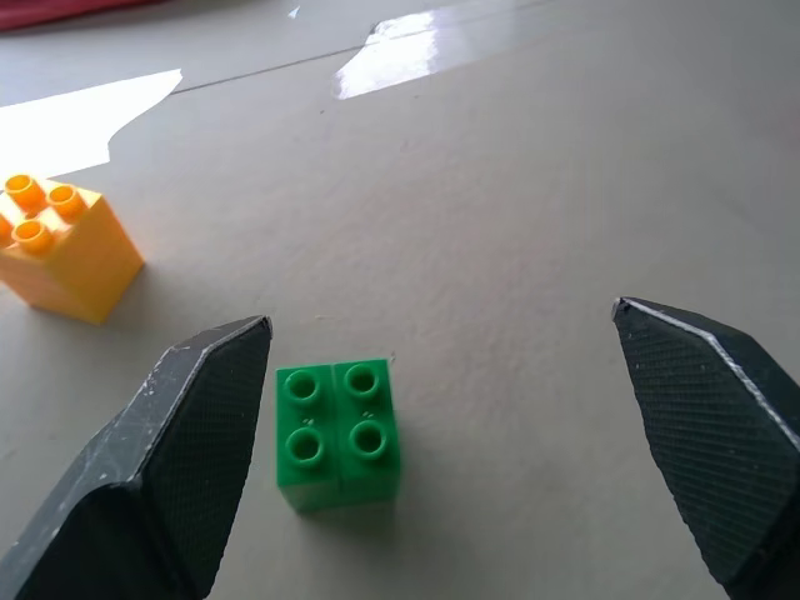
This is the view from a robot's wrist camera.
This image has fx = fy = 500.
- Leave the rightmost of the two items and take the other. Which one gets taken, the yellow cube at <70, 261> or the green cube at <338, 455>?
= the yellow cube
- Suppose the image is mirrored top-to-bottom; is the yellow cube at <70, 261> then positioned lower in it than the green cube at <338, 455>?
= yes
- If paint floods the photo upward from the bottom, does the yellow cube at <70, 261> stay clear of it longer than the green cube at <338, 455>?
= yes
- If the yellow cube at <70, 261> slid into the green cube at <338, 455>, which way would the green cube at <338, 455> get knocked from the camera's view, right or left?
= right
